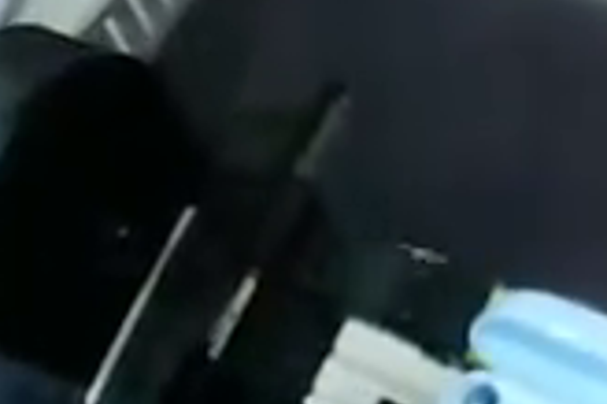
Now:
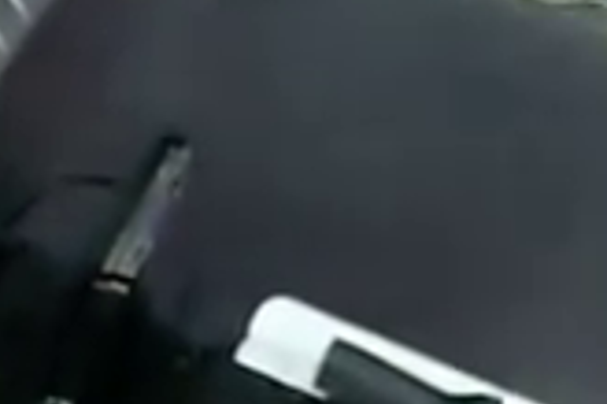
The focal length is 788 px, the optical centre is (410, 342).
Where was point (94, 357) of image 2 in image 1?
[281, 237]
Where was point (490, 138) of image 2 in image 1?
[576, 118]
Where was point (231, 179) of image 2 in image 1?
[357, 150]
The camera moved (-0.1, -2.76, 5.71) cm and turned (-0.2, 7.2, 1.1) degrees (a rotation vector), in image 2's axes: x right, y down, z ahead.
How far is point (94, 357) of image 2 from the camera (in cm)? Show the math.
Same point in image 1: (281, 237)
Lens distortion: too large to triangulate
Estimated depth ≈ 12.7 cm
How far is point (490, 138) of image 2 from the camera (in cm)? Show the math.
Same point in image 1: (576, 118)
Lens distortion: too large to triangulate
Estimated depth ≈ 32.2 cm
